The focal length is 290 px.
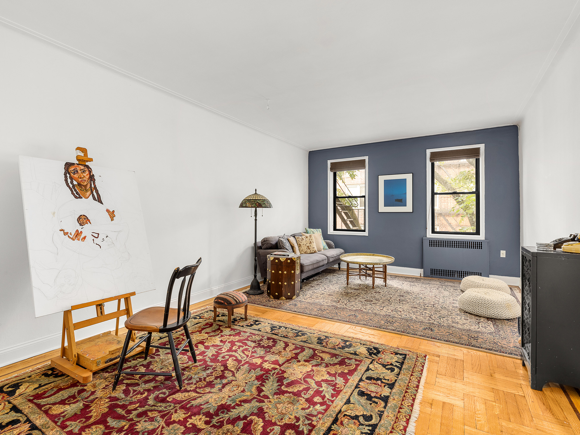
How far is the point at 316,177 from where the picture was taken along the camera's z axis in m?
6.96

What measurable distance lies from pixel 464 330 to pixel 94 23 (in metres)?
4.49

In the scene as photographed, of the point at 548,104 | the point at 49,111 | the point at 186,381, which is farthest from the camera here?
the point at 548,104

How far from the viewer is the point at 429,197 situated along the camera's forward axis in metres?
5.70

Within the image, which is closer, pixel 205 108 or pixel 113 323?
pixel 113 323

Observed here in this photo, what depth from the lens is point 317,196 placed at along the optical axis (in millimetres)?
6952

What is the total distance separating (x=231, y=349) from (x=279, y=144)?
14.0ft

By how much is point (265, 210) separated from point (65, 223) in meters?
3.41

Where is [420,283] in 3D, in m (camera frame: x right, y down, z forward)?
(2.31, 1.16, 5.10)

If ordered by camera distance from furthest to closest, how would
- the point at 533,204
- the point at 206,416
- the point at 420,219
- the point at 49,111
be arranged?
the point at 420,219, the point at 533,204, the point at 49,111, the point at 206,416

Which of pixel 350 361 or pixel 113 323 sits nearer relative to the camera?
pixel 350 361

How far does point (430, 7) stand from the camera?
215 cm

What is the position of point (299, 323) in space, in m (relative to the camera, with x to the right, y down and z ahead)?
(0.11, 1.22, 3.33)

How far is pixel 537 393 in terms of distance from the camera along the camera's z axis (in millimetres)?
2010

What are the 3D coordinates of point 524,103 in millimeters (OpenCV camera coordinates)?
(3254, -1585, 4007)

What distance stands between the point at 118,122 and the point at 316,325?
312 cm

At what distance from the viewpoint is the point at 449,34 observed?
2.47 metres

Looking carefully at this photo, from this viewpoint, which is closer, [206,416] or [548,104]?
[206,416]

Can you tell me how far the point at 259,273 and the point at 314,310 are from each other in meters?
1.84

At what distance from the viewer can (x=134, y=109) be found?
3344 mm

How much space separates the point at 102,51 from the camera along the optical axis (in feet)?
9.15

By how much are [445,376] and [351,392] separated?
0.80 metres

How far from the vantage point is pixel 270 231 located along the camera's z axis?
568cm
